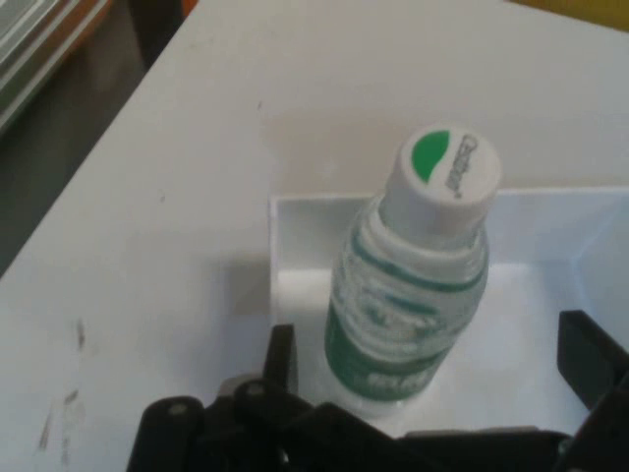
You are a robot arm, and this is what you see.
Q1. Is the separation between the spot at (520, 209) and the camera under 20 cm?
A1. no

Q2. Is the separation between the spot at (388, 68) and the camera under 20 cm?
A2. no

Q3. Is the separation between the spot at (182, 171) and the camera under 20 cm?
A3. no

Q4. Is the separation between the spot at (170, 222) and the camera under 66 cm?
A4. yes

